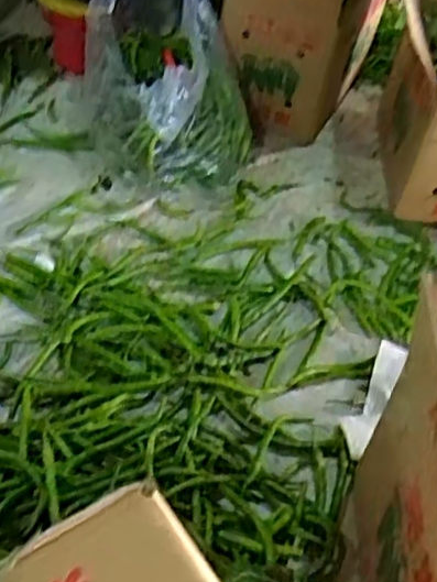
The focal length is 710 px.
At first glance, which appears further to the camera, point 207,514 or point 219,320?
point 219,320

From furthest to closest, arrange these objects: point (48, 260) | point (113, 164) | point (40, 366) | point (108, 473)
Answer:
point (113, 164) > point (48, 260) > point (40, 366) > point (108, 473)

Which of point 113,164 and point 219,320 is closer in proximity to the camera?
point 219,320

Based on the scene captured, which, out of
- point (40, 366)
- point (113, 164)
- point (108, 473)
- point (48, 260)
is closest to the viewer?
point (108, 473)

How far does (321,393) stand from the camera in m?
1.389

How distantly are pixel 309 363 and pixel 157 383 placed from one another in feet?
1.028

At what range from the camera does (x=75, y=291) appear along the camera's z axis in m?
1.461

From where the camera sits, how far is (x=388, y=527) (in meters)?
1.042

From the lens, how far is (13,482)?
113.1 centimetres

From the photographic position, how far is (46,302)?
1.461 m

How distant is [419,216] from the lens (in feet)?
5.842

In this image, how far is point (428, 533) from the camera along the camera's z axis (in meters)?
0.841

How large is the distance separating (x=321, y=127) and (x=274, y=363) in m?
0.977

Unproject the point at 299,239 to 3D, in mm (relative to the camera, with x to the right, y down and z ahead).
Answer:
(191, -122, 1689)

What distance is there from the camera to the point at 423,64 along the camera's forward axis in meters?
1.602

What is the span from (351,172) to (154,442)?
42.03 inches

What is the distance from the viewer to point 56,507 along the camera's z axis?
1.096 m

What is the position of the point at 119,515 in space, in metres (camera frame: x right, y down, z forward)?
(-0.083, 0.187, 0.595)

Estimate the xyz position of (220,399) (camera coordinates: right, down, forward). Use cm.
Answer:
(0.4, 19.9, 130.8)

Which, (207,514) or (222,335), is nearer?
(207,514)

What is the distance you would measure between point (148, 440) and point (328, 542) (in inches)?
13.25

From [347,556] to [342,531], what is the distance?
50 mm

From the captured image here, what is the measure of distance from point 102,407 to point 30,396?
13.4 centimetres
